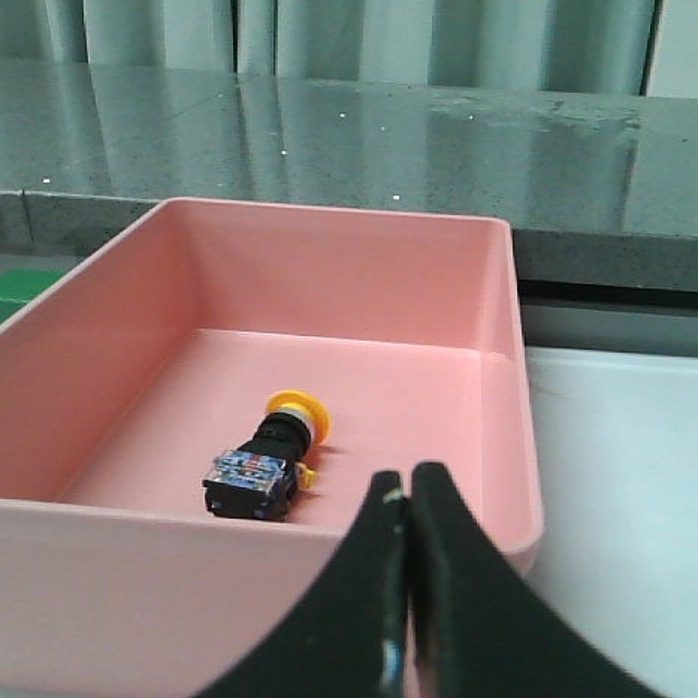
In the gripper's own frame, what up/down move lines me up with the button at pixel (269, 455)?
down by 11.6cm
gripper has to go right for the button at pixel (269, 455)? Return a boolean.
false
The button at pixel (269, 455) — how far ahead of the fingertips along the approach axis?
21.6cm
